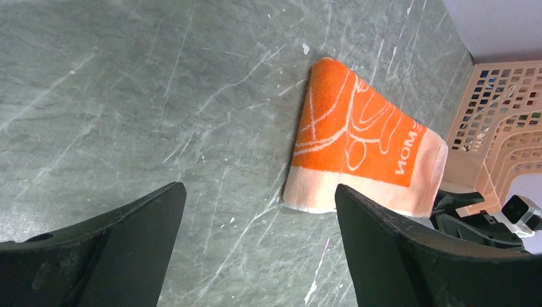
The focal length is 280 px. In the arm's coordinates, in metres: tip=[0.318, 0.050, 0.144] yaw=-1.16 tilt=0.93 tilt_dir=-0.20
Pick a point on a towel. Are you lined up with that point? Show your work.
Towel: pixel (365, 148)
Spot straight below the gripper: (173, 152)
Gap right in the image ≈ 0.278 m
Gap up in the image ≈ -0.018 m
Image right, in the arm's axes = (cos(yaw), sin(yaw)) = (cos(-1.16), sin(-1.16)) = (0.399, -0.917)
Image up, in the arm's axes = (-sin(yaw), cos(yaw)) = (0.917, 0.399)
Move = gap right × image right + gap up × image up = 0.278 × (0.399, -0.917) + (-0.018) × (0.917, 0.399) = (0.094, -0.262) m
Goal = tip + move = (0.318, 0.050) + (0.094, -0.262) = (0.412, -0.212) m
Length of the move = √(0.094² + (-0.262)²) = 0.278 m
Lined up (within 0.02 m)? 0.278 ≥ 0.02, so no
